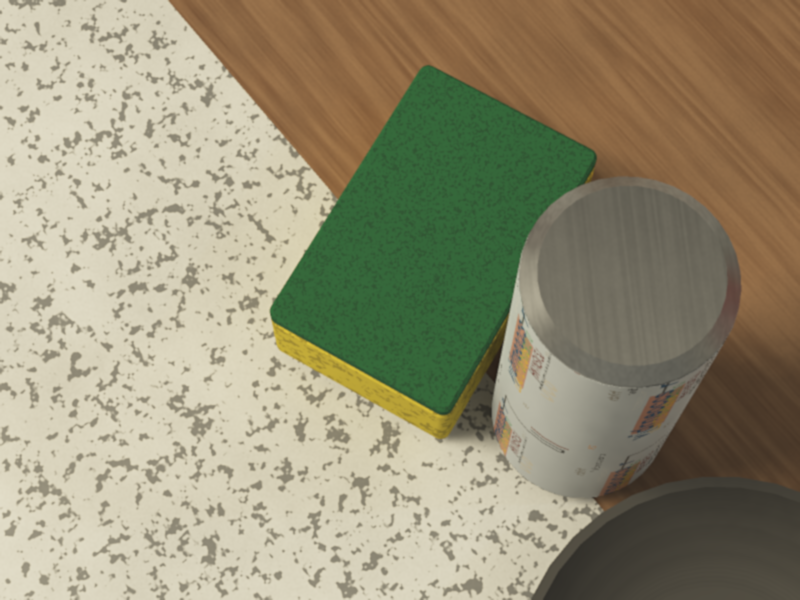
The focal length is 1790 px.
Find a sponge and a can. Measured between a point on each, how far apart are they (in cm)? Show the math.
Sponge: at (426, 251), depth ≈ 52.9 cm
Can: at (610, 332), depth ≈ 41.8 cm
Offset across the image ≈ 4.7 cm
Depth offset = 52.9 − 41.8 = 11.1 cm
Straight-line distance = √(offset across the image² + depth offset²) = √(4.7² + 11.1²) = 12.1 cm
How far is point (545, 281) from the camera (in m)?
0.422
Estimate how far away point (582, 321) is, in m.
0.419
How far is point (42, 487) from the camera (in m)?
0.543
